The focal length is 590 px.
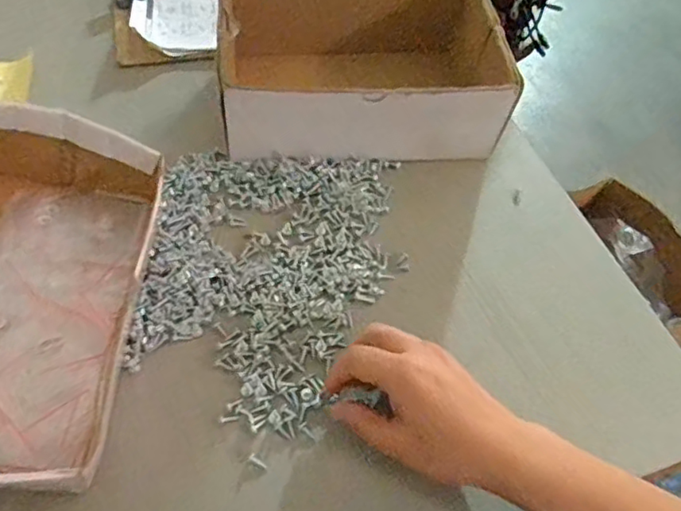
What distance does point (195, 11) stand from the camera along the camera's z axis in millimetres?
667

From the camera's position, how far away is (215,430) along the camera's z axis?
0.404 meters

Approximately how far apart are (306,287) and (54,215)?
0.204 meters

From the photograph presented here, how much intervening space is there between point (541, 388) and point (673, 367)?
4.22 inches

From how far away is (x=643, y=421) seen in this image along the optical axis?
44.2 centimetres

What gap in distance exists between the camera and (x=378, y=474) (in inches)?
15.74

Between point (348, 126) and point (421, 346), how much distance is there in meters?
0.248

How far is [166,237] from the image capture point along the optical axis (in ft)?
1.580

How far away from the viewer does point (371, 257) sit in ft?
1.619

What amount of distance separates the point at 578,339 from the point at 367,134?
0.835ft

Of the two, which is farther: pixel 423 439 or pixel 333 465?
pixel 333 465

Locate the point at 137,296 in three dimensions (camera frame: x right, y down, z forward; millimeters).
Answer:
(-156, 31, 445)

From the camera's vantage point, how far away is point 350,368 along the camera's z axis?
378mm

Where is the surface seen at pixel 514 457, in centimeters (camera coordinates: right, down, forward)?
(10.1, 11.8, 34.7)

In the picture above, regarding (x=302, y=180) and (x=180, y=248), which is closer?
(x=180, y=248)

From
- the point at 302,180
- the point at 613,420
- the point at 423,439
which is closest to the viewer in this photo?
the point at 423,439

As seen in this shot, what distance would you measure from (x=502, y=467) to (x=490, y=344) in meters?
0.130

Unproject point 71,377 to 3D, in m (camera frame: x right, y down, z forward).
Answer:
(-0.184, 0.083, 0.395)

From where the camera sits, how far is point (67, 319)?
412 millimetres

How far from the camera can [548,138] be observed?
6.249 ft

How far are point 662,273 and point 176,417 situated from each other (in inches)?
36.38

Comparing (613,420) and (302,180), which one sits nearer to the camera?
(613,420)

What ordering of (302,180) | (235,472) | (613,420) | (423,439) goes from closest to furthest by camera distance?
(423,439)
(235,472)
(613,420)
(302,180)
